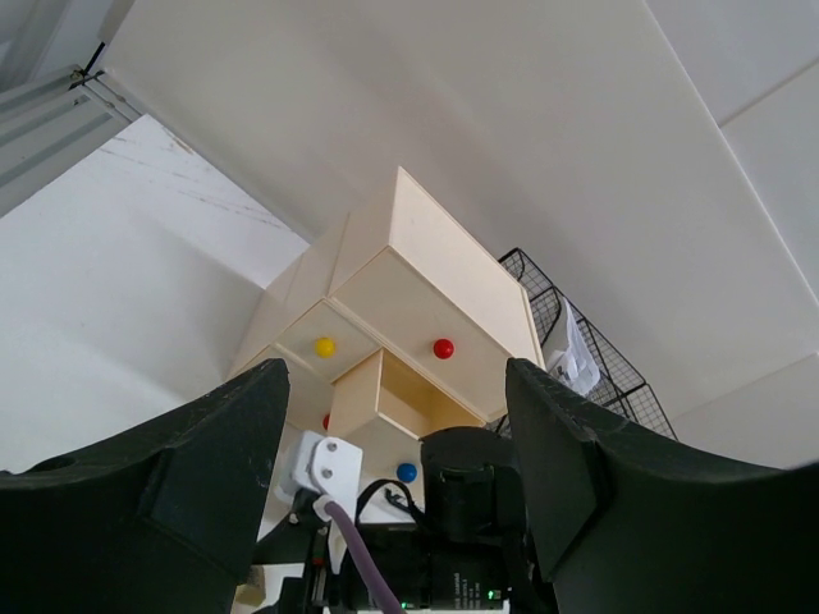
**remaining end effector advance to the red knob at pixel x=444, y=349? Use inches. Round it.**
7 inches ahead.

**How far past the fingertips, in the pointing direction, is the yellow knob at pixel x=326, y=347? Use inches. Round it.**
Roughly 7 inches.

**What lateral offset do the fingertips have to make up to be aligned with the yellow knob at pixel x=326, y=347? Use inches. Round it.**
3 inches left, approximately.

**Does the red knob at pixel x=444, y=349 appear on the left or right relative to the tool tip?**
Right, no doubt.

